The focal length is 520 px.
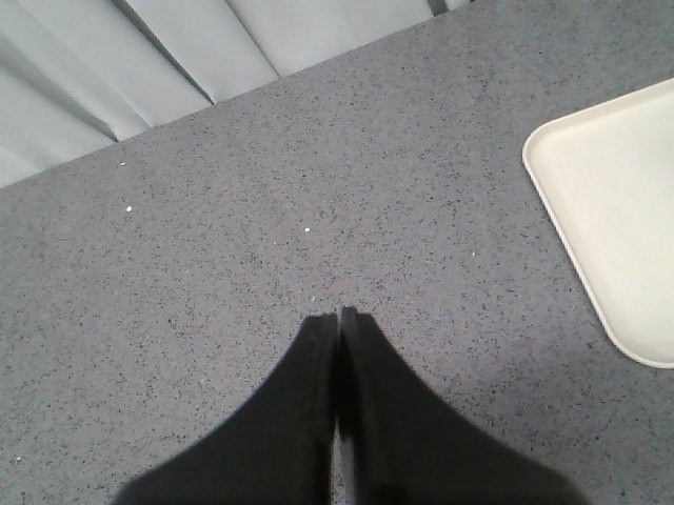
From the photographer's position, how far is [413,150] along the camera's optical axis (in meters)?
0.499

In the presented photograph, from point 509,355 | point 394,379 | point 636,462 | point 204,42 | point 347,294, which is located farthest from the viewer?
point 204,42

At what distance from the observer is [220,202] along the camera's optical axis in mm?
551

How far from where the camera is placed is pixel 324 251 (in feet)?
1.556

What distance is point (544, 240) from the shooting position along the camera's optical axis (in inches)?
16.14

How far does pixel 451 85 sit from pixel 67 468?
50.3 centimetres

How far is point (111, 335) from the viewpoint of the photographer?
51.2 cm

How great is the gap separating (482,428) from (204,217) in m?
0.341

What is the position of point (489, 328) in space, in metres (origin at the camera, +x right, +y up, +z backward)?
(0.114, -0.075, -0.390)

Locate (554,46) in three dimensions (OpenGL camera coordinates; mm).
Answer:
(210, 177, -505)

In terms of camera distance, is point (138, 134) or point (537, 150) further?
point (138, 134)

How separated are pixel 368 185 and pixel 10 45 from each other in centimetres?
39.9

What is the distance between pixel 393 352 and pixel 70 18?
21.23 inches

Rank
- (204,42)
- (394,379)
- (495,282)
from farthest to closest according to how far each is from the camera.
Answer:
(204,42), (495,282), (394,379)

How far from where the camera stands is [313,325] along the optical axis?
11.3cm

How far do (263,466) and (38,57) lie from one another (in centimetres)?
61.7

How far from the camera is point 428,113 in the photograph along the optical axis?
0.517m

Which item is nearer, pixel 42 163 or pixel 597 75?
pixel 597 75

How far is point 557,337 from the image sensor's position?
1.217ft

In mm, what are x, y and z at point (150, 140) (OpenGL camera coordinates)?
(-232, 110, -641)

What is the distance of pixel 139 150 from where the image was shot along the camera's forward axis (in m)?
0.639

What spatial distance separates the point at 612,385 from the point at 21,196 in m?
0.694

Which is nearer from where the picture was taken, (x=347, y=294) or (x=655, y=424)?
(x=655, y=424)
